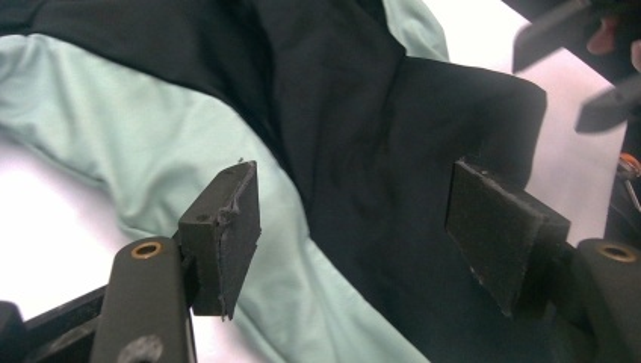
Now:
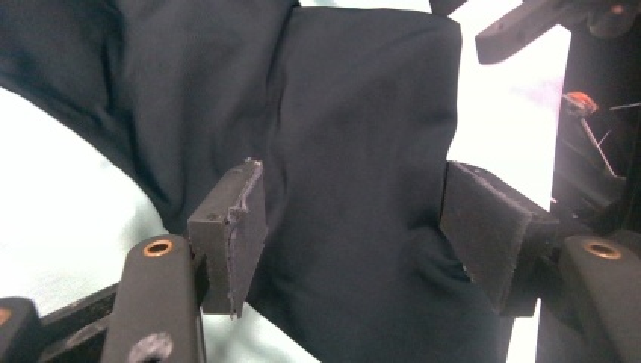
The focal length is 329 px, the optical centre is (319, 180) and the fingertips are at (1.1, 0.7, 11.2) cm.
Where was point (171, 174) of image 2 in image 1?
[305, 178]
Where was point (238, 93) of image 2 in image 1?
[357, 121]
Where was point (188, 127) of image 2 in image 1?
[318, 144]
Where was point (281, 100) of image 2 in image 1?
[389, 133]
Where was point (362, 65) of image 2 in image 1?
[458, 115]
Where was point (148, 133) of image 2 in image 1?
[291, 144]
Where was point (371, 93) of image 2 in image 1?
[465, 139]
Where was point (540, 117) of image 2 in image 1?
[598, 178]
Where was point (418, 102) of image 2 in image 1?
[503, 154]
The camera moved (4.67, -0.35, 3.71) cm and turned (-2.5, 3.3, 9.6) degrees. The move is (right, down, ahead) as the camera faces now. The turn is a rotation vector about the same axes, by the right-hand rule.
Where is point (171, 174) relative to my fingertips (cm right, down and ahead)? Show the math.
Match in image 1: (305, 178)
Lens distortion: small
With the camera's turn undone = (305, 178) rotated by (2.5, -3.3, -9.6) degrees = (285, 168)
Shift in x = 285 - 171 = 114 px
Pixels from centre = 285 - 319 = -34 px
Depth = (focal length * move right - pixels from centre * move ahead) / shift = (329 * 4.67 - (-34) * 3.71) / 114 = (1536.43 - (-126.14)) / 114 = 1662.57 / 114 = 14.6 cm
Right of the camera = (x - centre x) * depth / focal length = (171 - 319) * 14.6 / 329 = -6.6 cm
Down from the camera = (y - centre y) * depth / focal length = (174 - 180) * 14.6 / 329 = -0.3 cm
From the fingertips = (right, down, depth) - fingertips = (-6.6, -0.3, 14.6) - (1.1, 0.7, 11.2) = (-7.7, -1.0, 3.4) cm
Between the fingers? no
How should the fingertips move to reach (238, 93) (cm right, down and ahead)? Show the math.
Match in image 1: (357, 121)
Lens distortion: small
With the camera's turn undone = (357, 121) rotated by (2.5, -3.3, -9.6) degrees = (327, 102)
Shift in x = 327 - 238 = 89 px
Pixels from centre = 327 - 319 = 8 px
Depth = (focal length * move right - pixels from centre * move ahead) / shift = (329 * 4.67 - 8 * 3.71) / 89 = (1536.43 - 29.68) / 89 = 1506.75 / 89 = 16.9 cm
Right of the camera = (x - centre x) * depth / focal length = (238 - 319) * 16.9 / 329 = -4.2 cm
Down from the camera = (y - centre y) * depth / focal length = (93 - 180) * 16.9 / 329 = -4.5 cm
From the fingertips = (right, down, depth) - fingertips = (-4.2, -4.5, 16.9) - (1.1, 0.7, 11.2) = (-5.3, -5.2, 5.7) cm
Between the fingers? no
